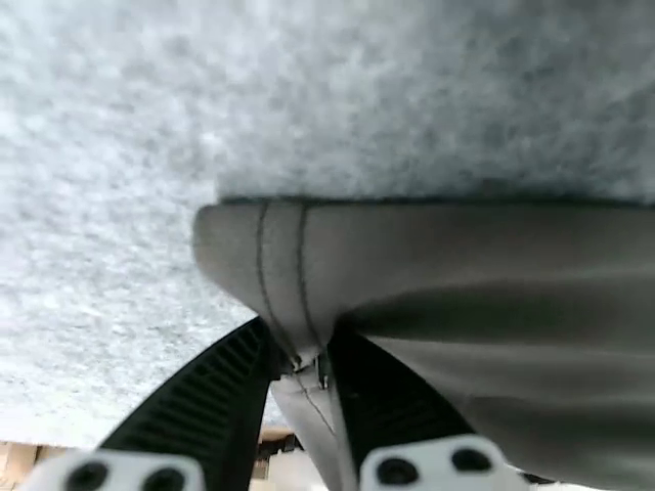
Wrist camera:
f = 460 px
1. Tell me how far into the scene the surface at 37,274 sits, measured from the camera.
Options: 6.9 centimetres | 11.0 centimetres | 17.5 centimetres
11.0 centimetres
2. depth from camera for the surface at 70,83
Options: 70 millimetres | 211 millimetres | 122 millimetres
70 millimetres
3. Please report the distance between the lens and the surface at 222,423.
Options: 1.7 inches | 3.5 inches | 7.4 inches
3.5 inches
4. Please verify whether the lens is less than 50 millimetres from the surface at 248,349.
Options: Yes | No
No
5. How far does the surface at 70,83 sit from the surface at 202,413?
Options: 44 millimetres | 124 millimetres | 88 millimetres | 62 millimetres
62 millimetres
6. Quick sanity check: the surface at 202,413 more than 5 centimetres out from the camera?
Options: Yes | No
Yes
